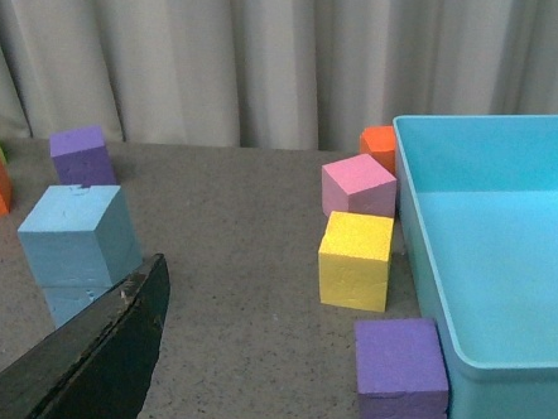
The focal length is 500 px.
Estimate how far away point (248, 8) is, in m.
0.65
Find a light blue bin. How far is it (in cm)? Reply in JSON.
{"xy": [509, 198], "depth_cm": 60.1}
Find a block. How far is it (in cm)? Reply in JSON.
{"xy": [403, 388], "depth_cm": 32.3}
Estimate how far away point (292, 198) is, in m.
0.61
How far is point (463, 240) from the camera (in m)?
0.53
